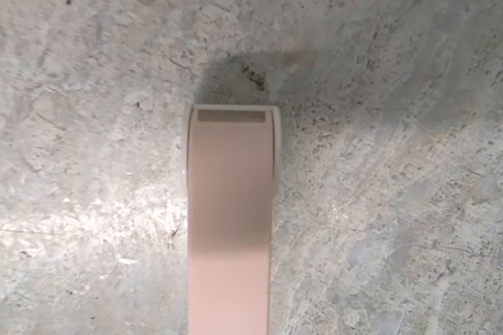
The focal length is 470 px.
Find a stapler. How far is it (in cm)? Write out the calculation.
Pixel: (229, 238)
Edges: (187, 237), (271, 240)
Size in pixels = sqrt((271 - 187)**2 + (240 - 237)**2) = 84 px
Actual size ~ 2.2 cm
Depth = focal length * actual size / size in pixels = 470 * 2.2 / 84 = 12.3 cm
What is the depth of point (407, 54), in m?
0.144
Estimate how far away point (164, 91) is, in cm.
14.9
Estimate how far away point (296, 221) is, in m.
0.161
